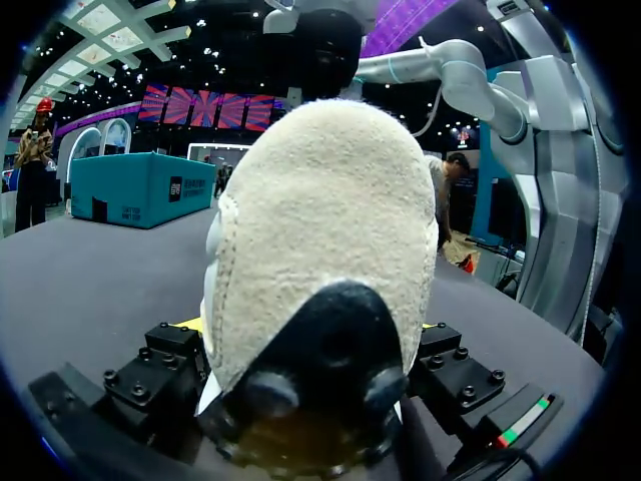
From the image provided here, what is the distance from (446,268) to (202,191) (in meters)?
0.646

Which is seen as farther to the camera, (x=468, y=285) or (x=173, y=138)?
(x=173, y=138)

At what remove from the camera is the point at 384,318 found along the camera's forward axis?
0.047 metres

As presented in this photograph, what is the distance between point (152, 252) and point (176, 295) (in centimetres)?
12.1

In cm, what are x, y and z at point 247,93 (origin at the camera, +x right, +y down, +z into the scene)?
(-166.9, -373.7, 428.9)

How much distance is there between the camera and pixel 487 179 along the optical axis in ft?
5.705

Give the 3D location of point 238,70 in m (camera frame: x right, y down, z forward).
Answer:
(-1.925, -4.383, 3.927)

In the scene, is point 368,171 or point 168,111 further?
point 168,111

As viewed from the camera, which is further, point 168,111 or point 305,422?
point 168,111

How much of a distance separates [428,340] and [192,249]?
0.935 ft

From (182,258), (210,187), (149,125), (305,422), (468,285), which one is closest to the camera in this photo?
(305,422)

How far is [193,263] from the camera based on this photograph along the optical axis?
0.716 ft

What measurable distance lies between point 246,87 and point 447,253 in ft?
18.377

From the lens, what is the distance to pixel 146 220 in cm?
29.7

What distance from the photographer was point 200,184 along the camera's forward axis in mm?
528

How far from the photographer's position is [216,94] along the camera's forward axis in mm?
4038

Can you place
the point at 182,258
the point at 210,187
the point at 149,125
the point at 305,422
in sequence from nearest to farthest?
the point at 305,422 → the point at 182,258 → the point at 210,187 → the point at 149,125

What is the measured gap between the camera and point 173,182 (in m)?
0.372

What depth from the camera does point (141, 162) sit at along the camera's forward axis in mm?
268

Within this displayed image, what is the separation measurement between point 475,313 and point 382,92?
5632 mm

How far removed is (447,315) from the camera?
0.179 m

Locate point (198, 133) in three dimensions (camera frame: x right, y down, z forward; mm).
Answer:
(-2835, -2633, 4221)

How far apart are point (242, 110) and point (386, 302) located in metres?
5.727
